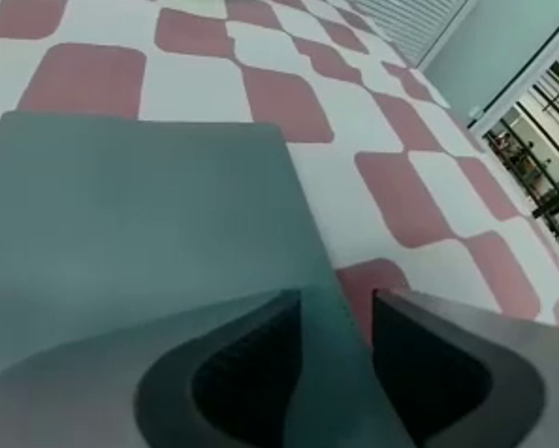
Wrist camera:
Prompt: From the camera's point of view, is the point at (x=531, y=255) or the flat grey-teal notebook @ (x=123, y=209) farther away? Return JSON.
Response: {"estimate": "point at (x=531, y=255)"}

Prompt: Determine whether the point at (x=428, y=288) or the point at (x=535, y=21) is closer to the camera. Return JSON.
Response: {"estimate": "point at (x=428, y=288)"}

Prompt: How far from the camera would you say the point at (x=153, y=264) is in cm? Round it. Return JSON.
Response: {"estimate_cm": 12}

